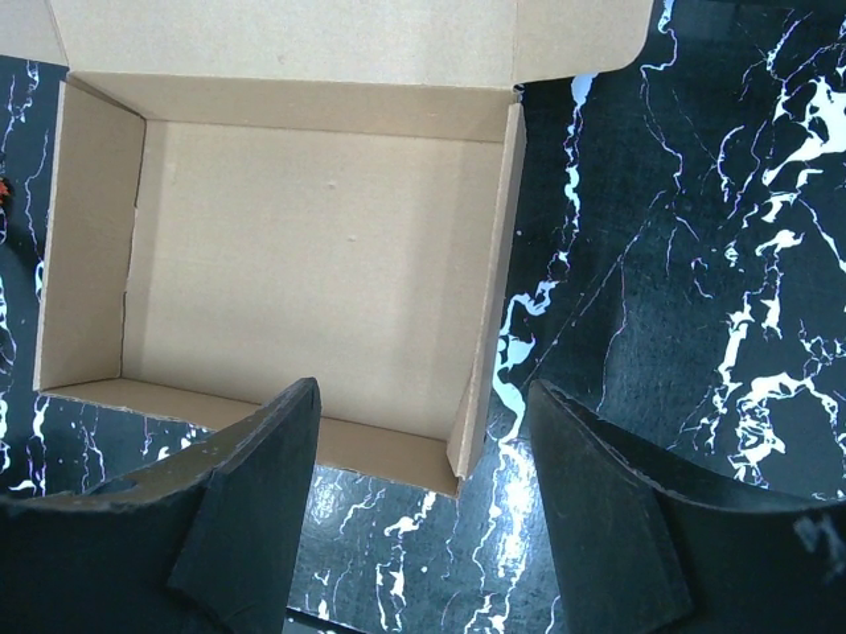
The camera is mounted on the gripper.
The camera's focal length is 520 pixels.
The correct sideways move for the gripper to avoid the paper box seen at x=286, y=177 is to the right.
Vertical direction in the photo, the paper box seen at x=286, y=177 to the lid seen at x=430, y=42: up.
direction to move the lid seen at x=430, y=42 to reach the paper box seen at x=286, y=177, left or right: left
